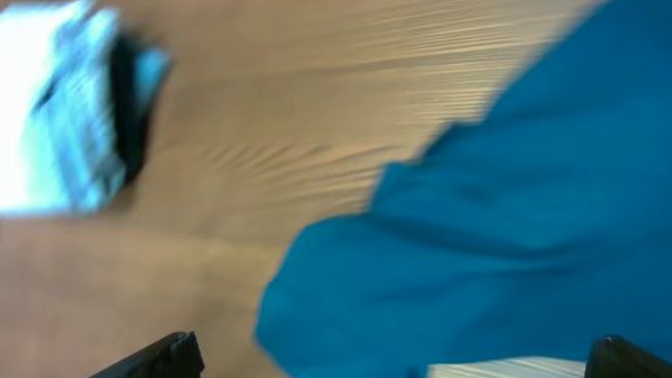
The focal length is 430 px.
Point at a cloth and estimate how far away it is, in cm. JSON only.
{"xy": [52, 170], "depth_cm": 51.4}
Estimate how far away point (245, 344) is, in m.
0.489
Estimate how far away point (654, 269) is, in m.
0.284
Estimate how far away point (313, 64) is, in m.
0.491
